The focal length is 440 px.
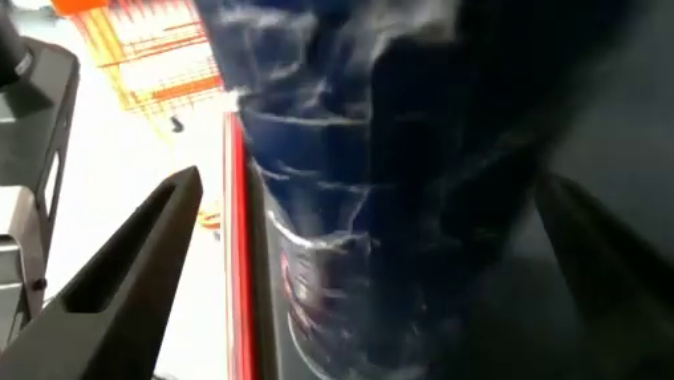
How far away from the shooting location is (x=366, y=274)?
4.00 inches

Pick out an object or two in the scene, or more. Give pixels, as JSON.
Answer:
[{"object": "orange cart", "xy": [130, 24]}]

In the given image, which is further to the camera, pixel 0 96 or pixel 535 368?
pixel 0 96

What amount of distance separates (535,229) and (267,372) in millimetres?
132

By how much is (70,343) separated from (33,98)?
0.448 meters

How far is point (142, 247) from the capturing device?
8.8 centimetres

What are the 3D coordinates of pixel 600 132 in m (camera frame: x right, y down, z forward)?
(0.138, -0.030, 0.225)

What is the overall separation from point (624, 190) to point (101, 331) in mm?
221

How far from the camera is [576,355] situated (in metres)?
0.164

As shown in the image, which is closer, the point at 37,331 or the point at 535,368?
the point at 37,331

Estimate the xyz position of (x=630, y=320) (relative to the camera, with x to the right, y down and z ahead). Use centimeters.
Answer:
(5.6, 2.5, 8.1)

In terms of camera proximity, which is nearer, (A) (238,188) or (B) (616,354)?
(B) (616,354)

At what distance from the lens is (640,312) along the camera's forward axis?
3.09 inches

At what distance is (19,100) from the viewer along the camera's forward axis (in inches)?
16.35

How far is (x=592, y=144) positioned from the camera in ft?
0.723

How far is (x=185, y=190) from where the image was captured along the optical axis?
0.107 metres

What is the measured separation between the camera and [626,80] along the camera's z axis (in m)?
0.247
